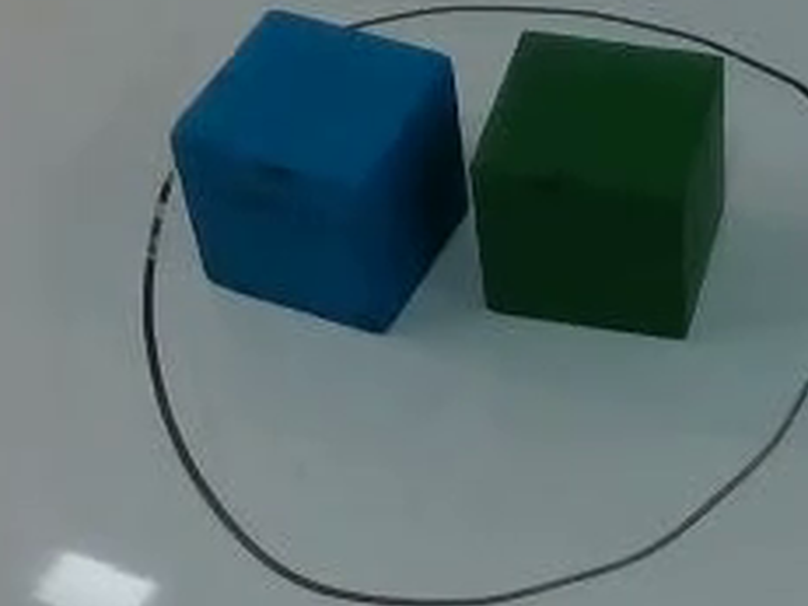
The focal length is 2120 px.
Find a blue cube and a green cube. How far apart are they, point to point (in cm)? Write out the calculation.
Blue cube: at (320, 148), depth ≈ 48.0 cm
Green cube: at (599, 173), depth ≈ 47.1 cm
Offset across the image ≈ 6.3 cm
Depth offset = 48.0 - 47.1 = 0.9 cm
Distance = √(offset across the image² + depth offset²) = √(6.3² + 0.9²) = 6.4 cm
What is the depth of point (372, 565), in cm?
46.9
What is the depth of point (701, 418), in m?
0.494
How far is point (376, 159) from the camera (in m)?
0.479
